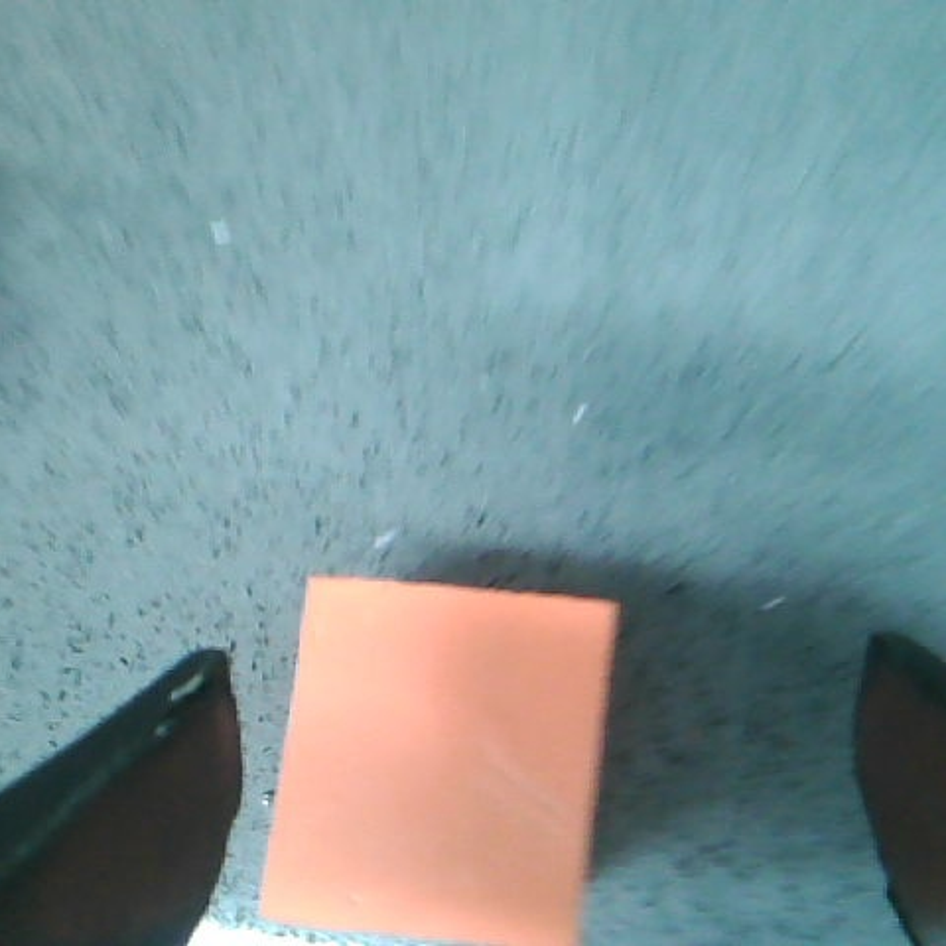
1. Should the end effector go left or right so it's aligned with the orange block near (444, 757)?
Left, no doubt.
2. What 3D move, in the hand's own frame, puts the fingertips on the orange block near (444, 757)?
Shift 0.8 inches left, 1.7 inches down and 1.9 inches forward.
